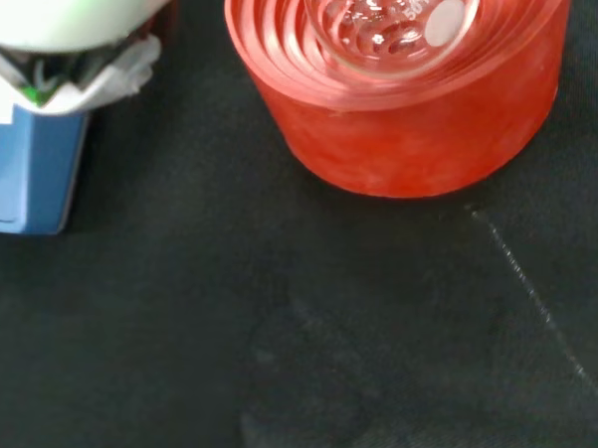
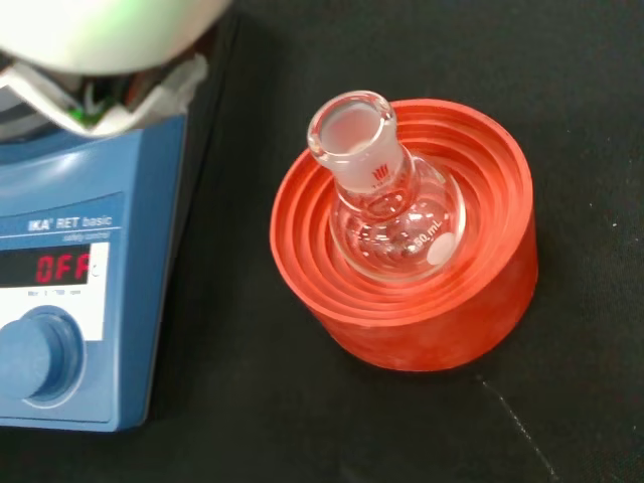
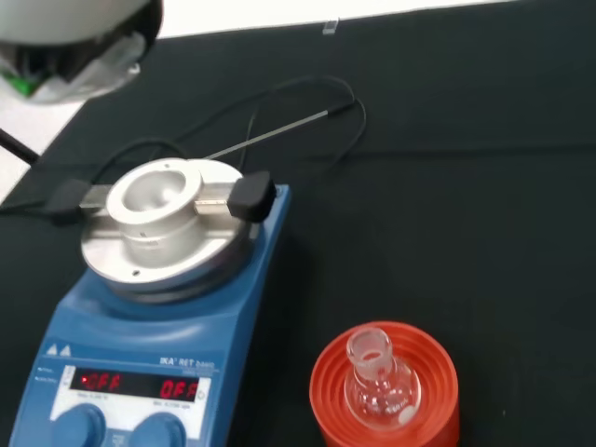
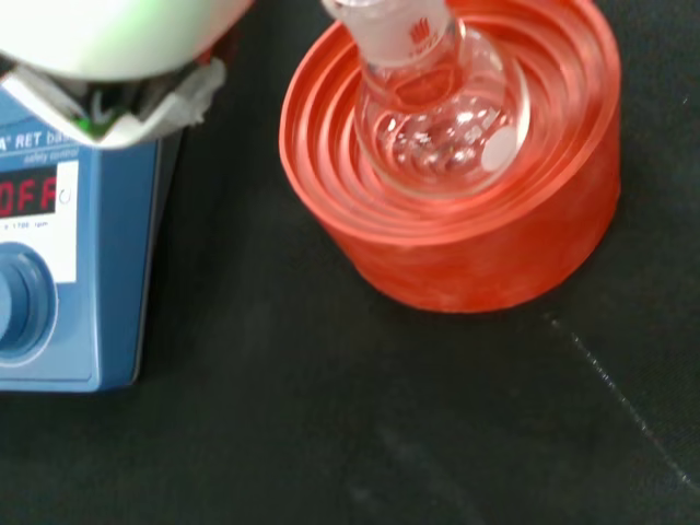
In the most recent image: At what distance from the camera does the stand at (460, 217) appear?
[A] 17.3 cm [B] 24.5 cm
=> A
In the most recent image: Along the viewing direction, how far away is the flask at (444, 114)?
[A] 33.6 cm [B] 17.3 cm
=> B
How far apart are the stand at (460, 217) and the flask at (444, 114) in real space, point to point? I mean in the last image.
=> 2.7 cm
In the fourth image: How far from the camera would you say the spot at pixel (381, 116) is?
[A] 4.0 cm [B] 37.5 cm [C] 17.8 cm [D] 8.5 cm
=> C
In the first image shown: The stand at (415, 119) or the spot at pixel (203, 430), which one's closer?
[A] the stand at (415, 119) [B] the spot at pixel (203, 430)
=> A
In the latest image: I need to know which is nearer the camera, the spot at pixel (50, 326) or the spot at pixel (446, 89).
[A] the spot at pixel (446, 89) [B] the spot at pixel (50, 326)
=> A
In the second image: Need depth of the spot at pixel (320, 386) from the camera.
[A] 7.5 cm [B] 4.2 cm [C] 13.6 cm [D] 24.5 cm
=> D
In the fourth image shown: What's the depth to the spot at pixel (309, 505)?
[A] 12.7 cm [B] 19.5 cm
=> B
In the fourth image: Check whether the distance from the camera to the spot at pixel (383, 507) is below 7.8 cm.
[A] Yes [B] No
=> B
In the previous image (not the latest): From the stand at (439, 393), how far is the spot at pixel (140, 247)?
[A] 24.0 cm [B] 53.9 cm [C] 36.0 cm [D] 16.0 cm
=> A
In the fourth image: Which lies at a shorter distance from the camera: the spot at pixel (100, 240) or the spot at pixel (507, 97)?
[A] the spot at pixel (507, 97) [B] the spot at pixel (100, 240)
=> A
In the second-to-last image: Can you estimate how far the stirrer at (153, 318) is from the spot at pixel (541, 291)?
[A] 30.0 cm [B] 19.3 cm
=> A
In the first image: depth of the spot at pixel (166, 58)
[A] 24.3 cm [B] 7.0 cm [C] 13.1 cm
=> A
